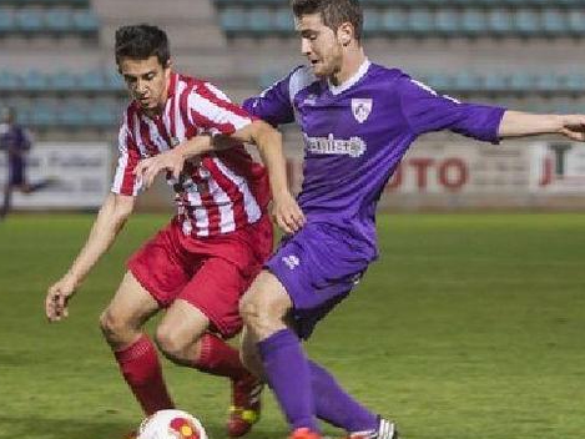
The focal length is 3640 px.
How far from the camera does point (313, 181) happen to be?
13038 mm

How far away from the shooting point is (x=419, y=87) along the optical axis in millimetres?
12925

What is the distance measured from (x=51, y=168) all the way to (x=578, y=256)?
24.1 m

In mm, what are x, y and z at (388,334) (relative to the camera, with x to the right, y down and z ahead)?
(616, 739, 23312)

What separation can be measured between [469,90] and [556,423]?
5662 cm

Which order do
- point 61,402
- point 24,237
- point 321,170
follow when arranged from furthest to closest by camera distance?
point 24,237
point 61,402
point 321,170

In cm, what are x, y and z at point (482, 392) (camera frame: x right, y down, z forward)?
(90, 82, 1736)

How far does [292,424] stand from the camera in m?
12.3

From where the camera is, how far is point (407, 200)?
63924mm

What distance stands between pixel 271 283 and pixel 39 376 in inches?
259

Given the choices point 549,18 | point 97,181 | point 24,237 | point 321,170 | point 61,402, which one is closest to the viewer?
point 321,170

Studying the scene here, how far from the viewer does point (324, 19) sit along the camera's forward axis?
12.5 meters

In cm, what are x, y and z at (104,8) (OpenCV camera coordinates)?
(-379, -425, 7320)

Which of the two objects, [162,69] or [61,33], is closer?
[162,69]

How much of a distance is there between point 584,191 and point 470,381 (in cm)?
4653

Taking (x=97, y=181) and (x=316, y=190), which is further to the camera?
(x=97, y=181)

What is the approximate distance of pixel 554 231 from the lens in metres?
50.2

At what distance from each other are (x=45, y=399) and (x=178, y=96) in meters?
3.44

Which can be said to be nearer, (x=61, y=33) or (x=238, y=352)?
(x=238, y=352)

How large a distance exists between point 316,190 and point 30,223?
4277cm

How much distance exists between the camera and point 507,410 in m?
16.0

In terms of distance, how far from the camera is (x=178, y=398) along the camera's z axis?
56.7 feet

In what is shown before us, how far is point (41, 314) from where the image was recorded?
85.8ft
